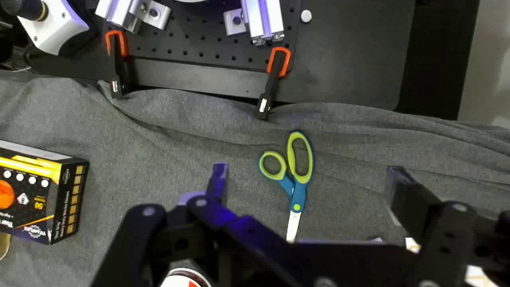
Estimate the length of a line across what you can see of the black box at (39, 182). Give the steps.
Real size ≈ 13.9 cm
Opposite edges: (30, 239), (45, 150)
Size in pixels = √((45 - 30)² + (239 - 150)²) = 90 px
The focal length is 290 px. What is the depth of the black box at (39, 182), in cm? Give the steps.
Depth = focal length × real size / size in pixels = 290 × 13.9 / 90 = 44.8 cm
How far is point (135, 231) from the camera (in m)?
0.097
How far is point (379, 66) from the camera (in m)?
0.428
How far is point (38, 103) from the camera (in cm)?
50.5
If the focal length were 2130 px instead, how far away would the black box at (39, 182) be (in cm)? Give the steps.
Depth = focal length × real size / size in pixels = 2130 × 13.9 / 90 = 329.0 cm
